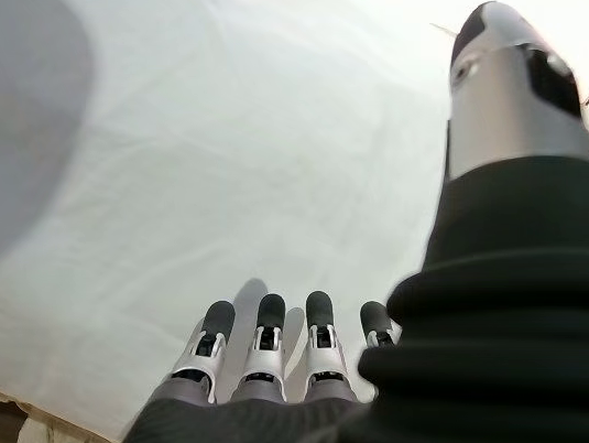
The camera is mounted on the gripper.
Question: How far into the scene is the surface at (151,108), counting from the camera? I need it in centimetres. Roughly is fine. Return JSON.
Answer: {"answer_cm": 21}

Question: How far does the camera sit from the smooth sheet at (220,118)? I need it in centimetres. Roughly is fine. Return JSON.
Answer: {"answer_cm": 22}

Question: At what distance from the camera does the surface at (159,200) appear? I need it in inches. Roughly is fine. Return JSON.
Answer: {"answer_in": 8}

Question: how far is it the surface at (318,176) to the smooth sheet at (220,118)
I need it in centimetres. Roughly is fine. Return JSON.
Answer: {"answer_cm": 8}

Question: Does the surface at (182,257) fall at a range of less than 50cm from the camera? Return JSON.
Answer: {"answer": true}

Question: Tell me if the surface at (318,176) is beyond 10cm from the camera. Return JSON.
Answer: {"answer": true}

